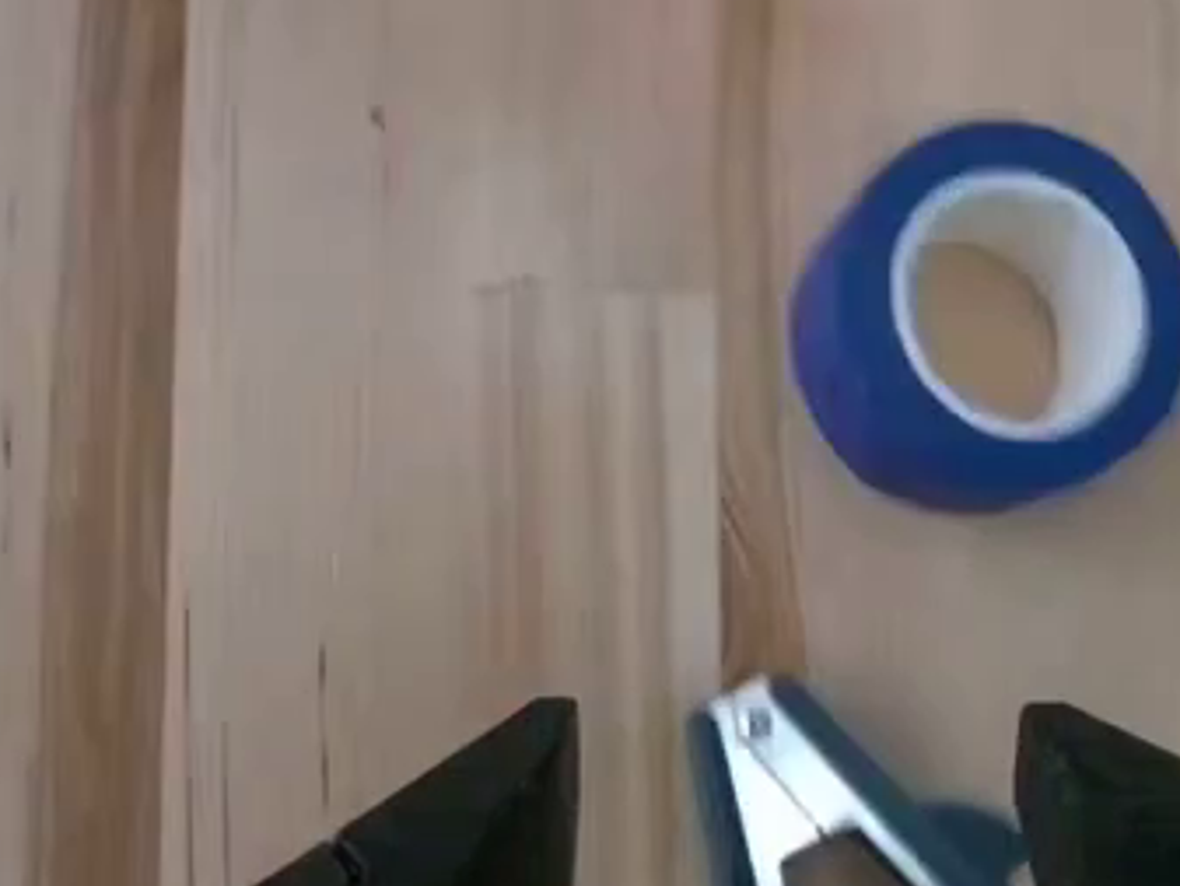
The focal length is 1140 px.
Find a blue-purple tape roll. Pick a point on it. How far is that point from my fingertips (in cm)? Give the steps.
Where the fingertips would meet: at (806, 776), depth: about 11.0 cm
Blue-purple tape roll: at (1010, 187), depth: about 18.3 cm
Ahead = object depth - fingertip depth = 18.3 - 11.0 = 7.3 cm
Right of the fingertips: about 4.0 cm
Down from the fingertips: about -8.2 cm
Total distance = sqrt(ahead^2 + right^2 + down^2) = sqrt(7.3^2 + 4.0^2 + (-8.2)^2) = 11.7 cm
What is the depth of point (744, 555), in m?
0.20
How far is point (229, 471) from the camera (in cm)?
18.0
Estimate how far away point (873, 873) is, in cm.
19.5
